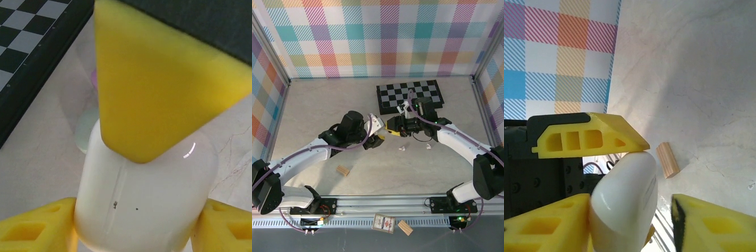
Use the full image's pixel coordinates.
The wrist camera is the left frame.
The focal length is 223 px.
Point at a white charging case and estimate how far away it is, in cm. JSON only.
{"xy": [144, 211], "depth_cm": 7.2}
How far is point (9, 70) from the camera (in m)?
0.31
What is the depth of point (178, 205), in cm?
7.1
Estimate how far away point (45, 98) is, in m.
0.33
